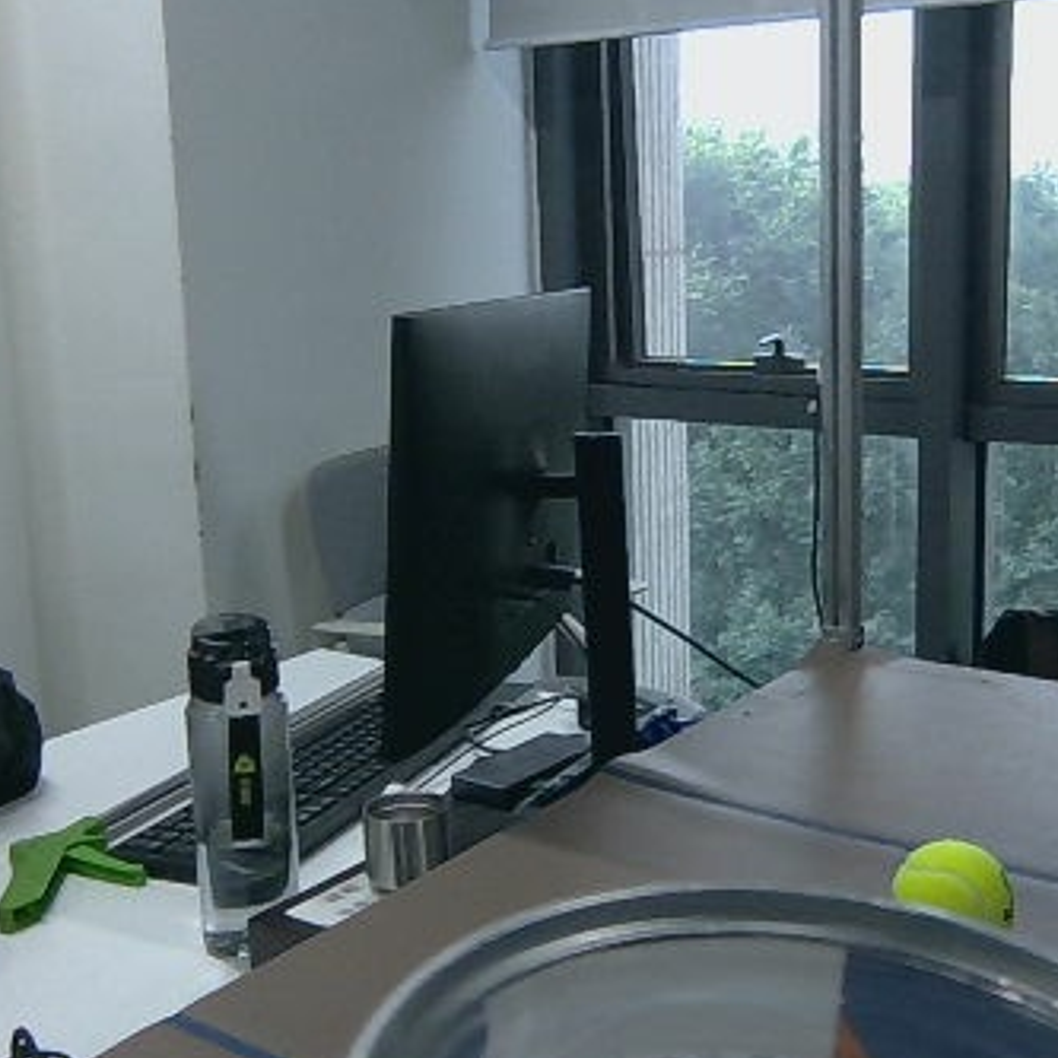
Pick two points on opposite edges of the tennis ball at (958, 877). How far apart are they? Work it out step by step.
Real size ~ 5.9 cm
Edge pixels: (902, 864), (1010, 890)
Size in the image = sqrt((1010 - 902)**2 + (890 - 864)**2) = 111 px
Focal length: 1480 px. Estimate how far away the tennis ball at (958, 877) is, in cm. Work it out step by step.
Distance from the camera = focal length * real size / size in the image = 1480 * 5.9 / 111 = 78.7 cm
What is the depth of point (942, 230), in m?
2.79
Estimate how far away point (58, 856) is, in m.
1.17
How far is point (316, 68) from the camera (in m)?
2.52
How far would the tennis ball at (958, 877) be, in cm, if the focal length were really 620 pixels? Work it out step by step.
Distance from the camera = focal length * real size / size in the image = 620 * 5.9 / 111 = 33.0 cm
